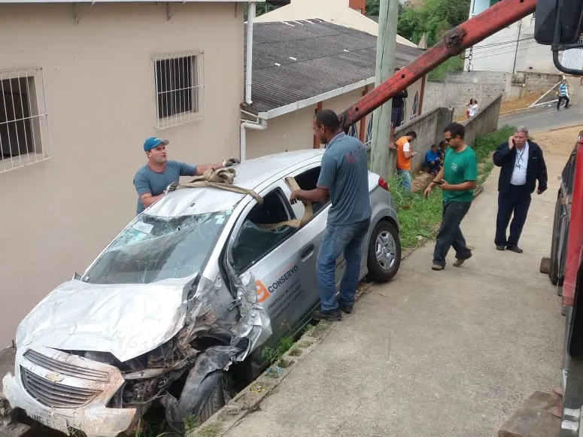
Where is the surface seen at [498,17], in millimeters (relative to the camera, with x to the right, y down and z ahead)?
(1922, -1868, 5777)

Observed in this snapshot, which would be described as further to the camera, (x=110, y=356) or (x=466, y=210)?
(x=466, y=210)

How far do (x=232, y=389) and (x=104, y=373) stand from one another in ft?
4.11

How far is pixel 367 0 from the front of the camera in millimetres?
54429

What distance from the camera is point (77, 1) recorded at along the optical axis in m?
7.52

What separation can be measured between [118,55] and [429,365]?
5925 mm

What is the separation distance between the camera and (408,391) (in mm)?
4533

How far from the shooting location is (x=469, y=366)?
4.87 m

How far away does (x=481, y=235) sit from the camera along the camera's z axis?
28.6 feet

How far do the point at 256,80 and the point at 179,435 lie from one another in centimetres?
897

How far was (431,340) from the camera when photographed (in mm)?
5303

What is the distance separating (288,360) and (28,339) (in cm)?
185

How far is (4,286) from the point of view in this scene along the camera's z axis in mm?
7168

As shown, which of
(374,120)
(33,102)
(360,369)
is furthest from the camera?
(374,120)

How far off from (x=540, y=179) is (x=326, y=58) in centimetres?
919

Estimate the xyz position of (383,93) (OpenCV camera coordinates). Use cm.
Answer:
(99, -135, 680)

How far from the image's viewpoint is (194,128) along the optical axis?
397 inches

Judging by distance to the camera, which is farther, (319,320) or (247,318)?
(319,320)

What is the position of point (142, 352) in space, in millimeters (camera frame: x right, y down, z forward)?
(-919, 829, 3972)

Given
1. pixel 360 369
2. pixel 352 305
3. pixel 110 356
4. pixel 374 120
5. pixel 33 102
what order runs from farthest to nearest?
pixel 374 120 > pixel 33 102 > pixel 352 305 > pixel 360 369 > pixel 110 356

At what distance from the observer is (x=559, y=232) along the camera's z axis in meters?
5.91

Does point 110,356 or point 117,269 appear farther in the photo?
point 117,269

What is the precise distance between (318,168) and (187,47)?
4.77 m
